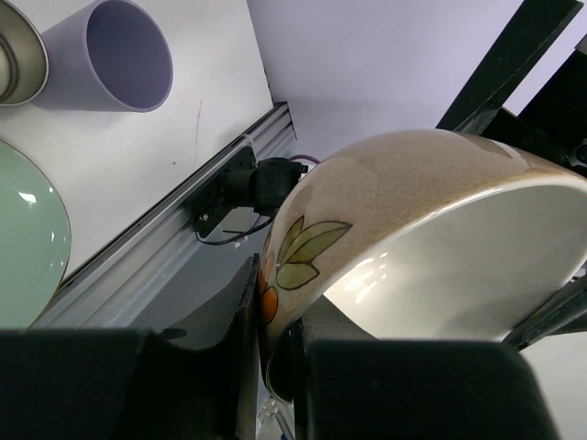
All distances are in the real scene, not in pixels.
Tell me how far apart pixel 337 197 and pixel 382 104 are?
0.69m

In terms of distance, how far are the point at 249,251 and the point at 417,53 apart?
1.557 ft

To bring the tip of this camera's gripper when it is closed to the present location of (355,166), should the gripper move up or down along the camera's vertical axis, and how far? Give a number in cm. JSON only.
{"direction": "up", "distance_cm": 3.3}

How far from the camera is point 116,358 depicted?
32mm

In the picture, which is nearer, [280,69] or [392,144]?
[392,144]

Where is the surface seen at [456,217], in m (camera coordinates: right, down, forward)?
(0.064, -0.002, 0.139)

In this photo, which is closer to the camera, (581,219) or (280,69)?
(581,219)

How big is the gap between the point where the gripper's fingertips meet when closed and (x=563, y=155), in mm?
151

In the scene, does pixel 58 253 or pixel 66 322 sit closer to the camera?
pixel 58 253

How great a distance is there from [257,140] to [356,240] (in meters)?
0.65

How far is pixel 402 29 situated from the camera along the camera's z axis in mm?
623

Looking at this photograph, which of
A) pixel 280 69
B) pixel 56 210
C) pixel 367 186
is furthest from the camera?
pixel 280 69

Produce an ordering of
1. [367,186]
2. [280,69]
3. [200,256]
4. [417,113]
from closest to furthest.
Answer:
[367,186] → [200,256] → [417,113] → [280,69]

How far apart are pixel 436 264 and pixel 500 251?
2.7 cm

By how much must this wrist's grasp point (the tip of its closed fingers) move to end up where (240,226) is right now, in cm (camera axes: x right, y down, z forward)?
(-8.7, -1.0, 50.1)

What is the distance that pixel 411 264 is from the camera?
0.523 ft

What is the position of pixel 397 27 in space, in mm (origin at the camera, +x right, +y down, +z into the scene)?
(185, -342, 623)

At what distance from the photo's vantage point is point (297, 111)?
0.80m

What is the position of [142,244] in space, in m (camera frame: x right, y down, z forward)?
(-0.195, 0.029, 0.466)

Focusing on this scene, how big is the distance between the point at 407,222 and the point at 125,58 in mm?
359

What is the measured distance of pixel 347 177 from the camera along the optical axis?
0.312ft

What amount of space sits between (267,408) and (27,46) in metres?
0.76

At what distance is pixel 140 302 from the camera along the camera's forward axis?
18.36 inches

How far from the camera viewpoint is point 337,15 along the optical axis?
0.65 m

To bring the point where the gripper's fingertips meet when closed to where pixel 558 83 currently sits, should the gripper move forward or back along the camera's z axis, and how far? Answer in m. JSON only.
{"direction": "forward", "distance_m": 0.033}

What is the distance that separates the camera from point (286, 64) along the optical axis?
29.26 inches

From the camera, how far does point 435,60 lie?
0.63 metres
